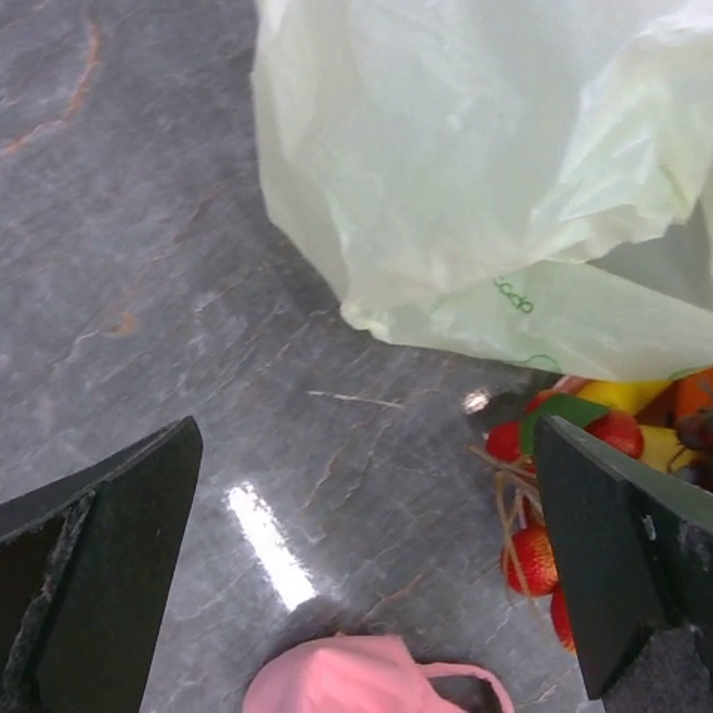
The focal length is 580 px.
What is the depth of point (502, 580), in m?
0.412
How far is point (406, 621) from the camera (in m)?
0.402
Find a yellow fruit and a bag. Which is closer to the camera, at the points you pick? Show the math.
Yellow fruit: at (629, 397), depth ≈ 39.4 cm
Bag: at (342, 675), depth ≈ 34.8 cm
Comparison: 34.8 < 39.4
Closer to the camera: bag
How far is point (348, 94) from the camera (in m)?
0.290
